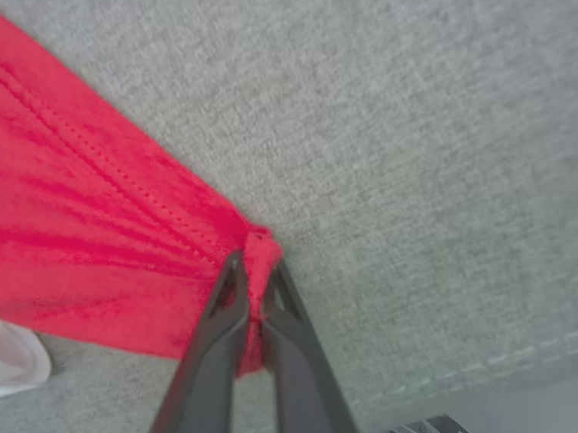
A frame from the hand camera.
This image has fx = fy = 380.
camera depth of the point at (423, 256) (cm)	12.2
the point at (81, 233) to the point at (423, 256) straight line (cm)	10.8
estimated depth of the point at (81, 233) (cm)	11.2
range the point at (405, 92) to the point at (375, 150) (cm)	1.8
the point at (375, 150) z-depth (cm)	11.6
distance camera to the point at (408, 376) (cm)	12.6
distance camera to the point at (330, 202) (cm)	12.0
